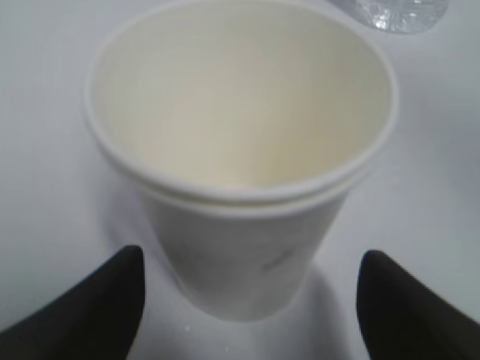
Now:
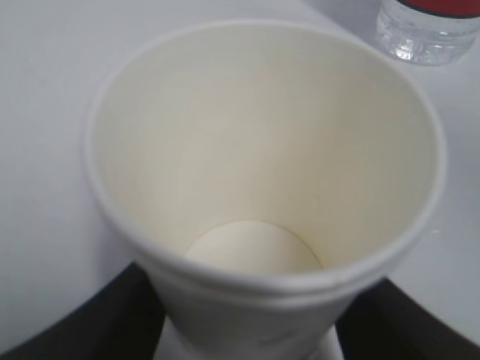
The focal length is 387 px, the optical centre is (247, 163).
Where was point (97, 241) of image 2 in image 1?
[102, 190]
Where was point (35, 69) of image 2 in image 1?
[38, 45]
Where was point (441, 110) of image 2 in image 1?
[414, 73]
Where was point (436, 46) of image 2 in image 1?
[411, 15]
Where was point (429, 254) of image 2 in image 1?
[394, 195]
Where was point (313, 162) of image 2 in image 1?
[285, 110]
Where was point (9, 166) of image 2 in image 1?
[20, 130]
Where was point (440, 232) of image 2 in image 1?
[405, 177]
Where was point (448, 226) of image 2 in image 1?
[413, 173]
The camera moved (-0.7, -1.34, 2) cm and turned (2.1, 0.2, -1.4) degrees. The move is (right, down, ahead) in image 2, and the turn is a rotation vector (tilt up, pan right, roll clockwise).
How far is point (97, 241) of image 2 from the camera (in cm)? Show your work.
In image 1: (102, 190)
Lens distortion: small
With the camera's turn undone = (102, 190) rotated by (-2.1, -0.2, 1.4) degrees = (99, 201)
Parallax in y = 201 - 241 = -40 px
Pixels from centre = 201 - 163 = 38 px
Depth = (focal length * move down - pixels from centre * move ahead) / parallax = (387 * (-1.34) - 38 * 2) / (-40) = (-518.58 - 76) / (-40) = -594.58 / (-40) = 14.9 cm
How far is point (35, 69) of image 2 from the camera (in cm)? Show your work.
In image 1: (38, 45)
Lens distortion: small
With the camera's turn undone = (38, 45) rotated by (-2.1, -0.2, 1.4) degrees = (41, 55)
Parallax in y = 55 - 69 = -14 px
Pixels from centre = 55 - 163 = -108 px
Depth = (focal length * move down - pixels from centre * move ahead) / parallax = (387 * (-1.34) - (-108) * 2) / (-14) = (-518.58 - (-216)) / (-14) = -302.58 / (-14) = 21.6 cm
